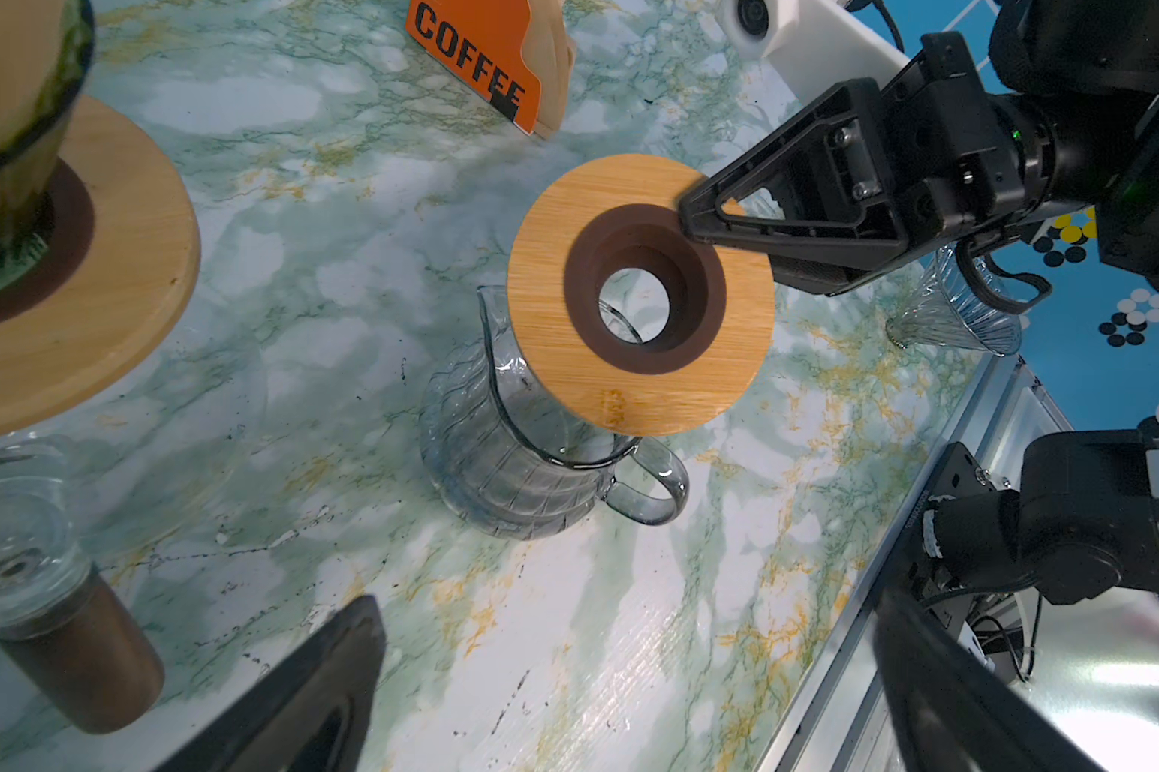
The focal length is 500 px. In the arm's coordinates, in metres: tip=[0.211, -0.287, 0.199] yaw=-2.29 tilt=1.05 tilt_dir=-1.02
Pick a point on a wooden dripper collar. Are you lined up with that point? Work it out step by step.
Wooden dripper collar: pixel (684, 396)
Where the gripper would land if lowered straight down: (441, 631)
Gap right in the picture ~ 0.050 m
Gap up in the picture ~ 0.069 m
Picture right, in the arm's axes = (cos(yaw), sin(yaw)) = (cos(-2.29), sin(-2.29)) = (-0.659, -0.752)
Picture up, in the arm's axes = (-sin(yaw), cos(yaw)) = (0.752, -0.659)
Move = gap right * picture right + gap up * picture up = 0.050 * (-0.659, -0.752) + 0.069 * (0.752, -0.659) = (0.019, -0.083) m
Goal = tip + move = (0.211, -0.287) + (0.019, -0.083) = (0.230, -0.370) m
Length of the move = sqrt(0.019**2 + (-0.083)**2) = 0.085 m
Lined up (within 0.02 m)? 0.085 >= 0.02, so no
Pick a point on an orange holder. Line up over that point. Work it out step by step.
Orange holder: pixel (474, 13)
Where the gripper would land if lowered straight down: (441, 631)
Gap right in the picture ~ -0.046 m, after correcting for the viewing angle (in raw pixels, the point is right of the landing spot)
Gap up in the picture ~ 0.337 m
Picture right, in the arm's axes = (cos(yaw), sin(yaw)) = (cos(-2.29), sin(-2.29)) = (-0.659, -0.752)
Picture up, in the arm's axes = (-sin(yaw), cos(yaw)) = (0.752, -0.659)
Move = gap right * picture right + gap up * picture up = -0.046 * (-0.659, -0.752) + 0.337 * (0.752, -0.659) = (0.284, -0.187) m
Goal = tip + move = (0.211, -0.287) + (0.284, -0.187) = (0.495, -0.474) m
Length of the move = sqrt(0.284**2 + (-0.187)**2) = 0.340 m
Already lined up (within 0.02 m)? 0.340 >= 0.02, so no
